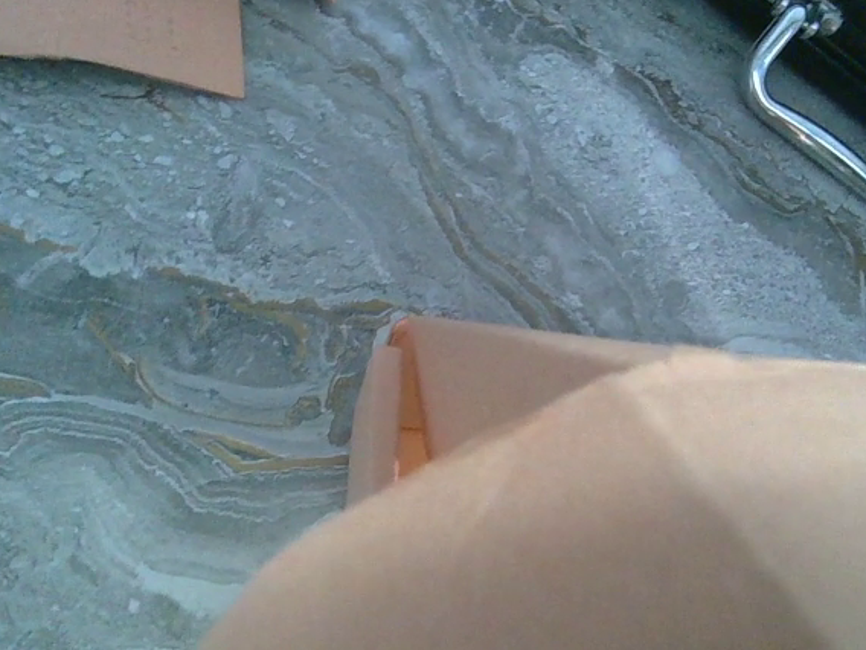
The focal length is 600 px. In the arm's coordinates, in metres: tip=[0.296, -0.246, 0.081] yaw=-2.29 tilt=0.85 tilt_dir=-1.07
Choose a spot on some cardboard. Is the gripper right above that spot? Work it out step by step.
Cardboard: at (180, 38)
Spot straight below the gripper: (394, 580)
Error right in the picture ≈ -0.071 m
Error up in the picture ≈ 0.141 m
Picture right, in the arm's axes = (cos(yaw), sin(yaw)) = (cos(-2.29), sin(-2.29)) = (-0.659, -0.752)
Picture up, in the arm's axes = (-sin(yaw), cos(yaw)) = (0.752, -0.659)
Move = error right × picture right + error up × picture up = -0.071 × (-0.659, -0.752) + 0.141 × (0.752, -0.659) = (0.153, -0.040) m
New position = tip + move = (0.296, -0.246) + (0.153, -0.040) = (0.449, -0.286) m
Distance to move = √(0.153² + (-0.040)²) = 0.158 m
Lined up (within 0.02 m)? 0.158 ≥ 0.02, so no
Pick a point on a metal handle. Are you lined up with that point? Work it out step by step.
Metal handle: at (804, 131)
Spot straight below the gripper: (394, 580)
Error right in the picture ≈ 0.159 m
Error up in the picture ≈ 0.172 m
Picture right, in the arm's axes = (cos(yaw), sin(yaw)) = (cos(-2.29), sin(-2.29)) = (-0.659, -0.752)
Picture up, in the arm's axes = (-sin(yaw), cos(yaw)) = (0.752, -0.659)
Move = error right × picture right + error up × picture up = 0.159 × (-0.659, -0.752) + 0.172 × (0.752, -0.659) = (0.025, -0.233) m
New position = tip + move = (0.296, -0.246) + (0.025, -0.233) = (0.321, -0.479) m
Distance to move = √(0.025² + (-0.233)²) = 0.234 m
Lined up (within 0.02 m)? 0.234 ≥ 0.02, so no
